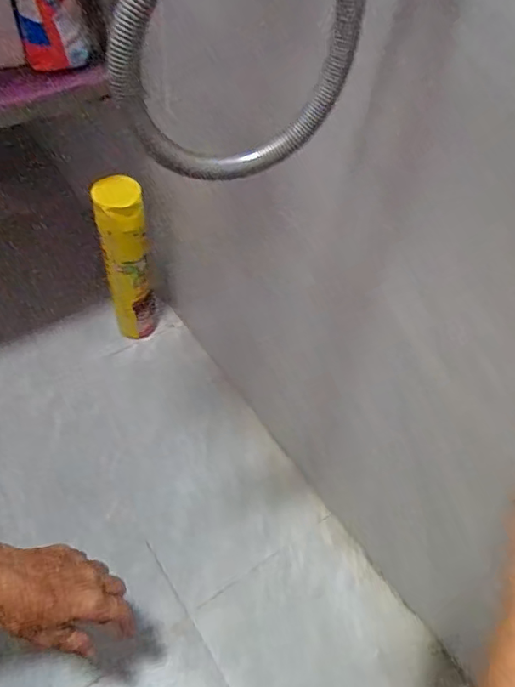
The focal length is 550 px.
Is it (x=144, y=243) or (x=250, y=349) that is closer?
(x=144, y=243)

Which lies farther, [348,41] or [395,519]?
[395,519]

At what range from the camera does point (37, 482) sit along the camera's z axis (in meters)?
0.75

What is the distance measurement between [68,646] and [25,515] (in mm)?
318

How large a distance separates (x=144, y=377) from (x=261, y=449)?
8.69 inches

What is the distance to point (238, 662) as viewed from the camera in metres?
0.65

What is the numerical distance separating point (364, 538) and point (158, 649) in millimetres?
296

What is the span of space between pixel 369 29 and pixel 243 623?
0.64 meters

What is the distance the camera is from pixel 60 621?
422 mm

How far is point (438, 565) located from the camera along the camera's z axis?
0.69 metres

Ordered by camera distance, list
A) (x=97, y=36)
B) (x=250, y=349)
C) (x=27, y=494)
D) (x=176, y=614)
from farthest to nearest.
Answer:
(x=250, y=349), (x=27, y=494), (x=176, y=614), (x=97, y=36)

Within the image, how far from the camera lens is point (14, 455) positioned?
2.527 ft

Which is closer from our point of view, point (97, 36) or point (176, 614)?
point (97, 36)

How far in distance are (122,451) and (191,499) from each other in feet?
0.41

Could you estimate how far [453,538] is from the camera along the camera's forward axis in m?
0.69

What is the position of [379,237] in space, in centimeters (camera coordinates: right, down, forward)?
(12.8, -11.1, 57.5)

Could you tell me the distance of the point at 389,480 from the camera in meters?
0.73

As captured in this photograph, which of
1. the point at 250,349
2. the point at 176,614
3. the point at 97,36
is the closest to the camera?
the point at 97,36

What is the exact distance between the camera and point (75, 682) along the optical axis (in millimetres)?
622

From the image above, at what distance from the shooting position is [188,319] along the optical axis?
925 millimetres

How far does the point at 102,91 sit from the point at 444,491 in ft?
2.08

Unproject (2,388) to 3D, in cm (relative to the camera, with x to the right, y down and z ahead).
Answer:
(-38.4, 6.7, 82.8)

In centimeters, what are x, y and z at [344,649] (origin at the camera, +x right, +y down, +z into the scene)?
(10.6, 37.2, 66.8)
